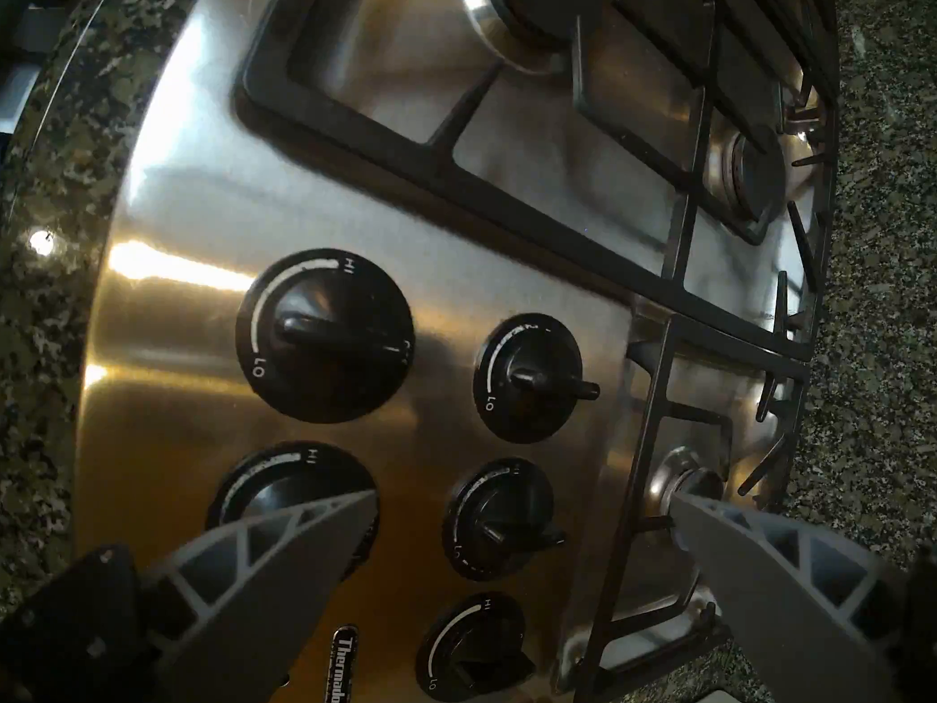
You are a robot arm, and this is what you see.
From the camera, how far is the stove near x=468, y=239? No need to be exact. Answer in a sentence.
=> The stove near x=468, y=239 lies at roughly 20 centimeters from the camera.
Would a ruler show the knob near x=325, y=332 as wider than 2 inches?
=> yes
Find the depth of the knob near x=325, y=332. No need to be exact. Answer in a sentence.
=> From the lens, the knob near x=325, y=332 is about 14 centimeters away.
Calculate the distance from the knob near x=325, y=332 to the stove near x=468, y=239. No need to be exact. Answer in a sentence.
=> The distance separating the knob near x=325, y=332 and the stove near x=468, y=239 is roughly 8 centimeters.
